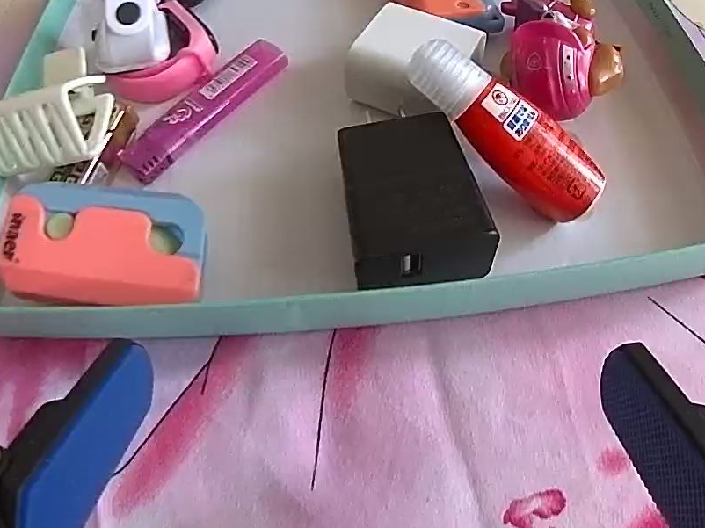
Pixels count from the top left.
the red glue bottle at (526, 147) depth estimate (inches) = 6.5
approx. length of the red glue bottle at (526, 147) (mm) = 76
